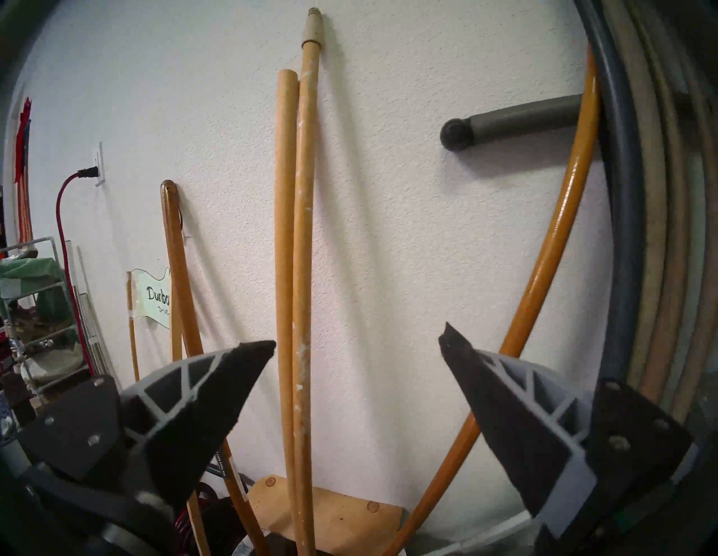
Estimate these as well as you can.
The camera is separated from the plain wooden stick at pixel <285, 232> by 37.4cm.
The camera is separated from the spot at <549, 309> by 34.1cm.
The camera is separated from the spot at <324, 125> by 39.1cm.
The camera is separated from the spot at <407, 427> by 46.5cm.
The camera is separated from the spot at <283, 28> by 37.2cm.
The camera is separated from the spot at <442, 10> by 29.5cm.
